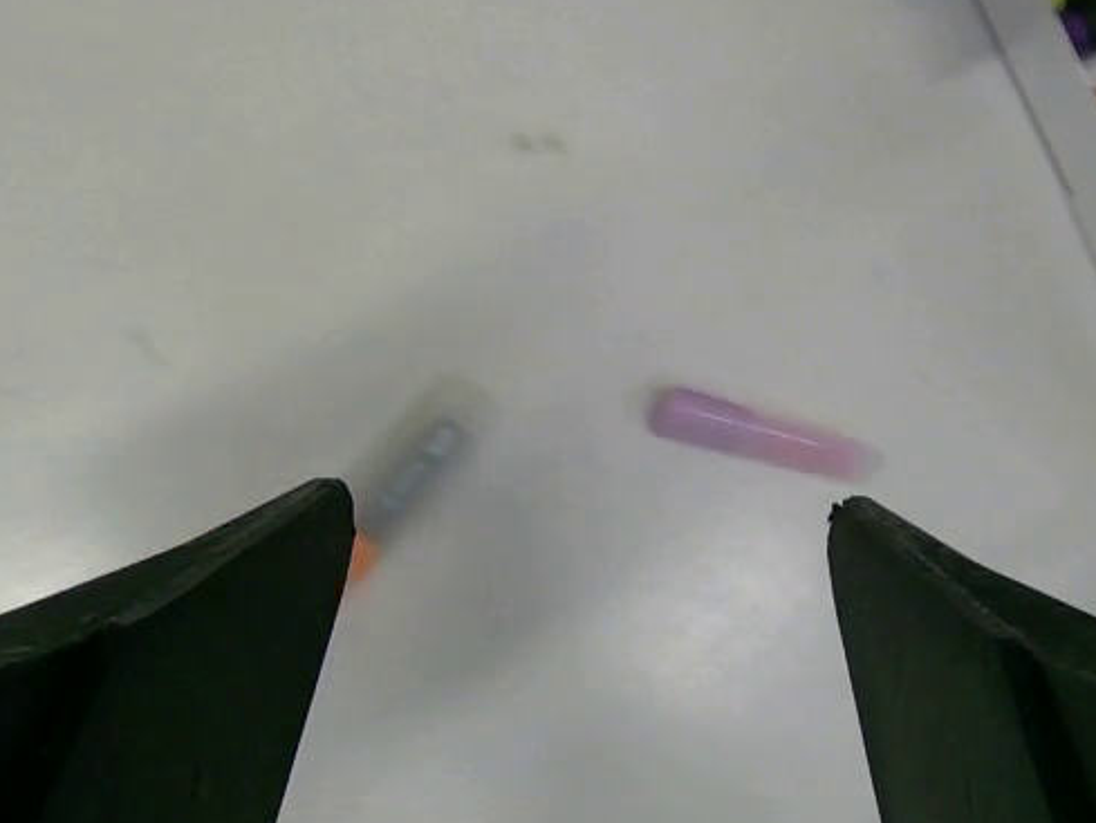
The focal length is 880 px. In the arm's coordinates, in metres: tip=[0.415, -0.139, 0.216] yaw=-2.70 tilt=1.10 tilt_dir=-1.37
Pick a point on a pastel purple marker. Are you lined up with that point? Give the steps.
Pastel purple marker: pixel (707, 422)
Where the gripper would land if it went straight down: (378, 533)
Gap right in the picture ≈ 0.136 m
Gap up in the picture ≈ 0.051 m
Picture right, in the arm's axes = (cos(yaw), sin(yaw)) = (cos(-2.70), sin(-2.70)) = (-0.904, -0.427)
Picture up, in the arm's axes = (-sin(yaw), cos(yaw)) = (0.427, -0.904)
Move = gap right * picture right + gap up * picture up = 0.136 * (-0.904, -0.427) + 0.051 * (0.427, -0.904) = (-0.101, -0.104) m
Target = tip + move = (0.415, -0.139) + (-0.101, -0.104) = (0.314, -0.243) m
Length of the move = sqrt((-0.101)^2 + (-0.104)^2) = 0.145 m
Lined up (within 0.02 m)? 0.145 >= 0.02, so no
